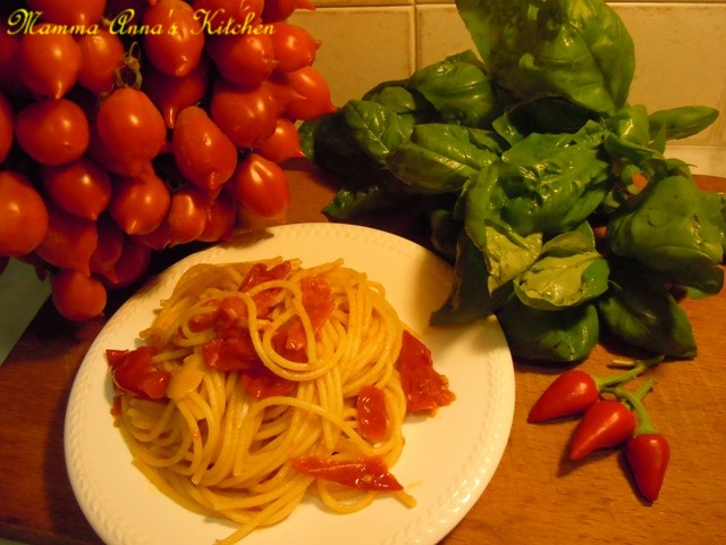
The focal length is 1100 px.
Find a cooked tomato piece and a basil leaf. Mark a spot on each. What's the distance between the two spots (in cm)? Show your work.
Cooked tomato piece: pixel (349, 472), depth ≈ 47.3 cm
Basil leaf: pixel (441, 157), depth ≈ 52.0 cm
Offset across the image ≈ 14.6 cm
Depth offset = 52.0 − 47.3 = 4.7 cm
Total distance = √(offset across the image² + depth offset²) = √(14.6² + 4.7²) = 15.3 cm
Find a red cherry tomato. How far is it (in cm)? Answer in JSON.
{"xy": [131, 128], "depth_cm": 47.6}
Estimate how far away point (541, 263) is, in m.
0.500
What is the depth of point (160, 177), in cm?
52.4
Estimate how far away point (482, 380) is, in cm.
49.4
